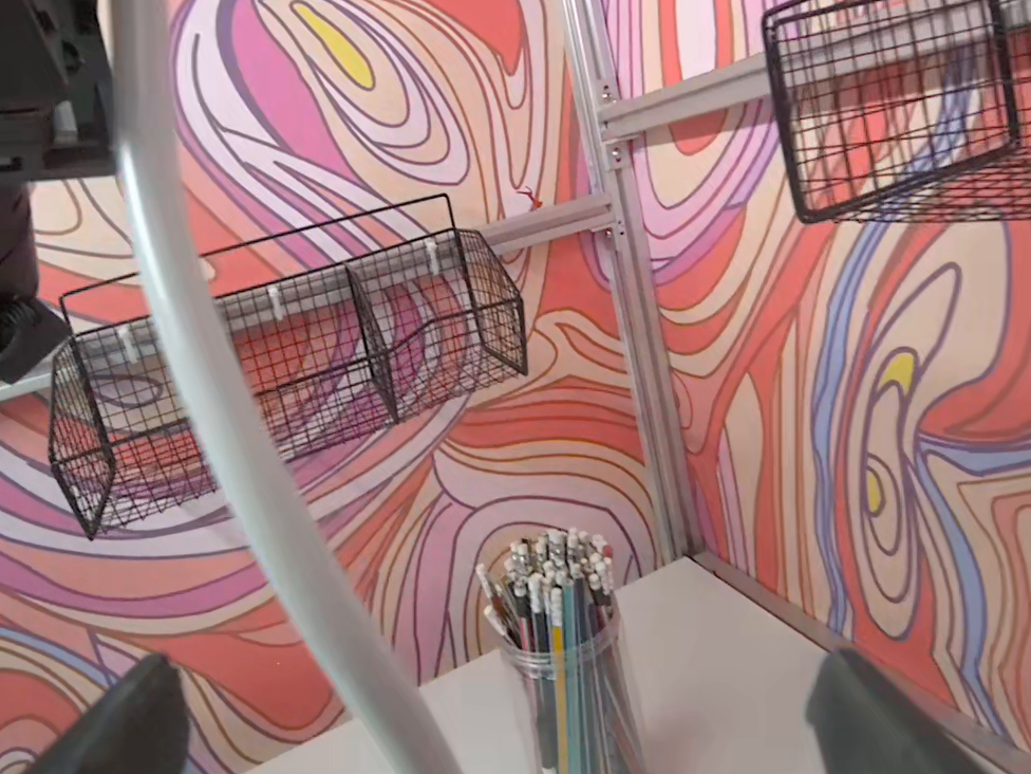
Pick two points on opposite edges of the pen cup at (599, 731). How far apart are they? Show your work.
Actual size ≈ 7.2 cm
Edges: (529, 747), (638, 723)
Size in the image = √((638 - 529)² + (747 - 723)²) = 112 px
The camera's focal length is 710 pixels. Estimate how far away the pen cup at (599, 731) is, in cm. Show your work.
Depth = focal length × actual size / size in the image = 710 × 7.2 / 112 = 45.6 cm
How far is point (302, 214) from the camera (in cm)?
67.9
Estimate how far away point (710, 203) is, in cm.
67.5
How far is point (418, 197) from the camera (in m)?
0.72
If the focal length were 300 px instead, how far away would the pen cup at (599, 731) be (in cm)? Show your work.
Depth = focal length × actual size / size in the image = 300 × 7.2 / 112 = 19.3 cm
